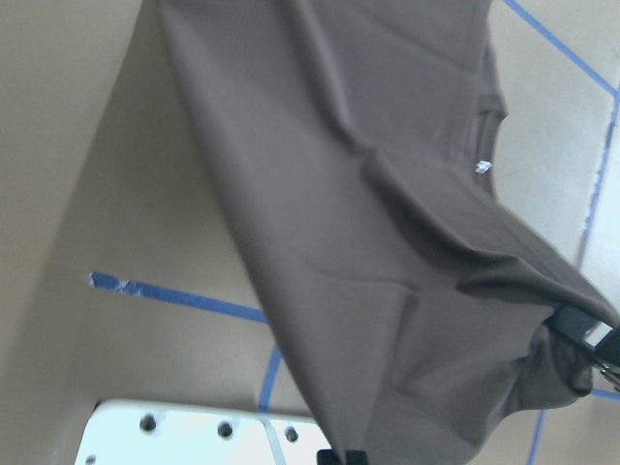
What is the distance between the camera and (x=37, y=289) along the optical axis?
29.7 centimetres

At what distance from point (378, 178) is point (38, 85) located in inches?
10.35

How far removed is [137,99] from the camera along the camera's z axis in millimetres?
319

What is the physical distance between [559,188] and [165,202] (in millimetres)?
473

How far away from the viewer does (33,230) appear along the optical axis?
294 millimetres

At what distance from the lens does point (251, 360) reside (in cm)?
37.2

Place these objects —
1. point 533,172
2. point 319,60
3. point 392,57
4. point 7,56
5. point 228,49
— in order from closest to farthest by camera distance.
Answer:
point 7,56
point 228,49
point 319,60
point 392,57
point 533,172

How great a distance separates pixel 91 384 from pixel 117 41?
24.0 cm

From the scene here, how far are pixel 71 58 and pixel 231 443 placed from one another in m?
0.30

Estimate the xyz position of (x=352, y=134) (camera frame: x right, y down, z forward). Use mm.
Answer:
(35, -86, 384)

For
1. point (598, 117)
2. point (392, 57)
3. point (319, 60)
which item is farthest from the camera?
point (598, 117)

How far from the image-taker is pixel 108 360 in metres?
0.32

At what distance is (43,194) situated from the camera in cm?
29.5

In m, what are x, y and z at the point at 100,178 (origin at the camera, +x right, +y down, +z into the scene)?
(-0.145, -0.039, 0.311)

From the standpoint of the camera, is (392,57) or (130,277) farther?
(392,57)

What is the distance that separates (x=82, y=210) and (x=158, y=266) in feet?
0.21

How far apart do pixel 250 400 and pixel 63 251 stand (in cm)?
18.6

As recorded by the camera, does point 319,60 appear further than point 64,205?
Yes

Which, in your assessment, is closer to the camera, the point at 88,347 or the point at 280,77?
the point at 88,347

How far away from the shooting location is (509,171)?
510 mm

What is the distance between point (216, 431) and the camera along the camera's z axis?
1.161ft

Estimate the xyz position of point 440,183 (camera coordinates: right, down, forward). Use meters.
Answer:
(0.126, -0.050, 0.439)

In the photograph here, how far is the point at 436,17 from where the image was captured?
43.0 cm
